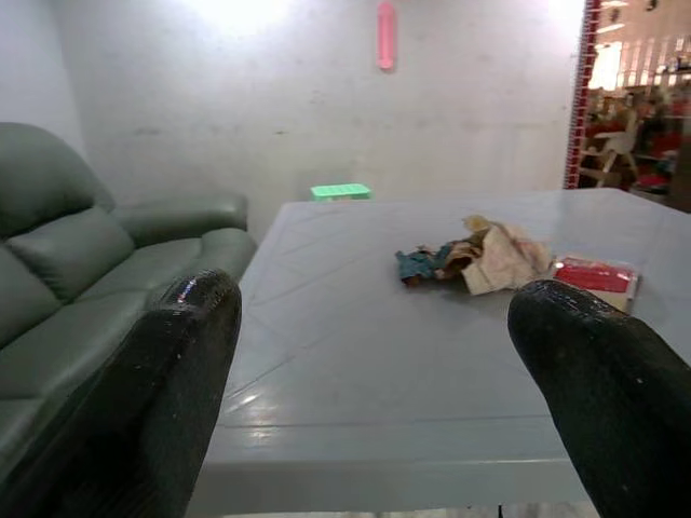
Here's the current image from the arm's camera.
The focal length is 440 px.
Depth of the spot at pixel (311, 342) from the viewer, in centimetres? 41.9 cm.
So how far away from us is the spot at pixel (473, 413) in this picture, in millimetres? 312 mm.
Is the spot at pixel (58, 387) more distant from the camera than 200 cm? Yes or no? No.
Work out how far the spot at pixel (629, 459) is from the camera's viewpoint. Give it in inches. 2.6 in.
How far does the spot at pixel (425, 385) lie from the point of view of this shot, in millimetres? 346 mm.
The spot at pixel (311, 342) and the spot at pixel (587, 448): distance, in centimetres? 35.5 cm.
